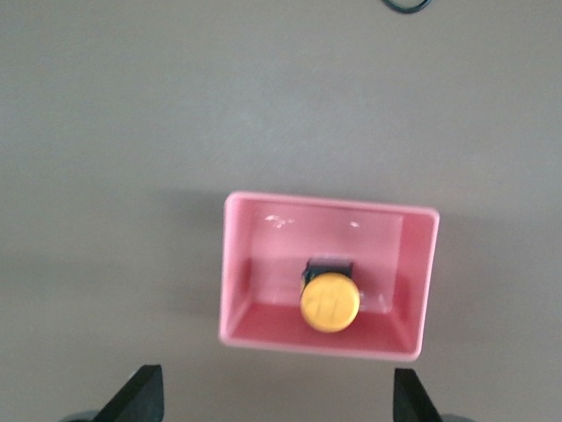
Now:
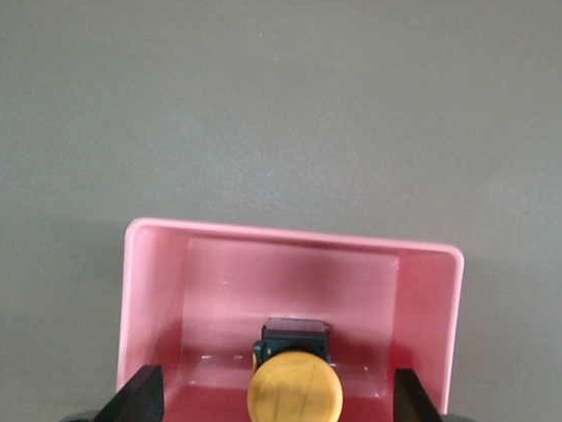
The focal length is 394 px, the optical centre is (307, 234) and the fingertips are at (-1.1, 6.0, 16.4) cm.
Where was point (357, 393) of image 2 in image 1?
[371, 307]
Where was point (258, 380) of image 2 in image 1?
[307, 291]
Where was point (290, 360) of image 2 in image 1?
[327, 278]
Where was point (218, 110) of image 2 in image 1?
[273, 108]
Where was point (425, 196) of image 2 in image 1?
[423, 170]
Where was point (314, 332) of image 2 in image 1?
[342, 266]
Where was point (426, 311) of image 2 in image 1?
[416, 253]
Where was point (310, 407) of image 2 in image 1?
[339, 306]
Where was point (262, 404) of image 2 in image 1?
[310, 305]
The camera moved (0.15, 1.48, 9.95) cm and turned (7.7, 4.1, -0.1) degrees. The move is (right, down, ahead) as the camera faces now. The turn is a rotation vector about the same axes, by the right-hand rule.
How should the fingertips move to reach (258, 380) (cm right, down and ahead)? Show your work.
Same point in image 1: (307, 291)
Lens distortion: small
Without the rotation = (307, 291) rotated by (-7.7, -4.1, 0.1) degrees = (278, 347)
Parallax in y = 347 - 380 = -33 px
Pixels from centre = 347 - 234 = 113 px
Depth = (focal length * move down - pixels from centre * move ahead) / parallax = (394 * 1.48 - 113 * 9.95) / (-33) = (583.12 - 1124.35) / (-33) = -541.23 / (-33) = 16.4 cm
Right of the camera = (x - centre x) * depth / focal length = (258 - 307) * 16.4 / 394 = -2.0 cm
Down from the camera = (y - centre y) * depth / focal length = (380 - 234) * 16.4 / 394 = 6.1 cm
Offset = (right, down, depth) - fingertips = (-2.0, 6.1, 16.4) - (-1.1, 6.0, 16.4) = (-0.9, 0.1, 0.0) cm
Would the fingertips close on that exact spot? yes
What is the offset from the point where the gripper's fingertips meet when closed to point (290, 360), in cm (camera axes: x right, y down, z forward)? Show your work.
Same point in image 1: (327, 278)
Lens distortion: small
Without the rotation = (327, 278) rotated by (-7.7, -4.1, 0.1) degrees = (299, 333)
Parallax in y = 333 - 360 = -27 px
Pixels from centre = 333 - 234 = 99 px
Depth = (focal length * move down - pixels from centre * move ahead) / parallax = (394 * 1.48 - 99 * 9.95) / (-27) = (583.12 - 985.05) / (-27) = -401.93 / (-27) = 14.9 cm
Right of the camera = (x - centre x) * depth / focal length = (290 - 307) * 14.9 / 394 = -0.6 cm
Down from the camera = (y - centre y) * depth / focal length = (360 - 234) * 14.9 / 394 = 4.8 cm
Offset = (right, down, depth) - fingertips = (-0.6, 4.8, 14.9) - (-1.1, 6.0, 16.4) = (0.5, -1.2, -1.5) cm
Would the fingertips close on that exact spot? maybe
